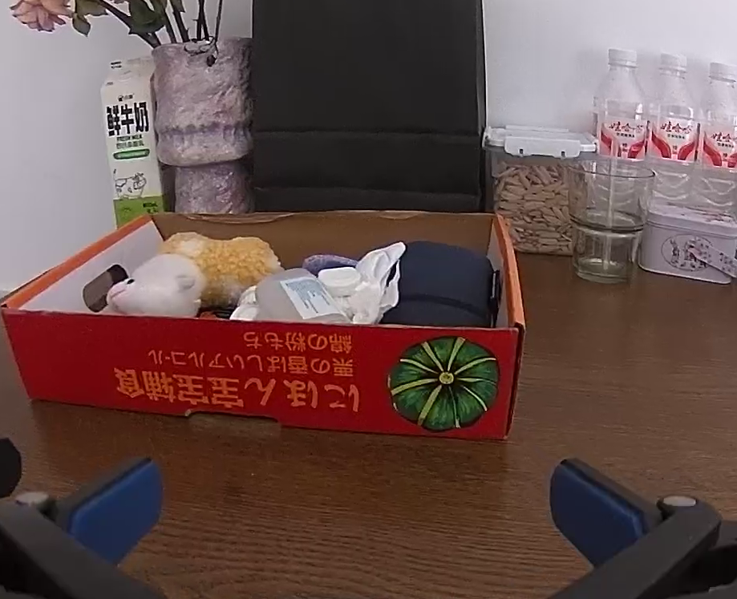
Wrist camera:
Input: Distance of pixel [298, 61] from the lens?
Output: Approximately 603 millimeters.
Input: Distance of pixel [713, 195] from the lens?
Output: Approximately 589 millimeters.
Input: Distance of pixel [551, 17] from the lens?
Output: Approximately 611 millimeters.
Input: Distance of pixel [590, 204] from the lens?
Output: Approximately 518 millimeters.
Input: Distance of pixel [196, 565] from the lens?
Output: Approximately 240 millimeters.
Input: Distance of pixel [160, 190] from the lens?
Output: Approximately 724 millimeters.
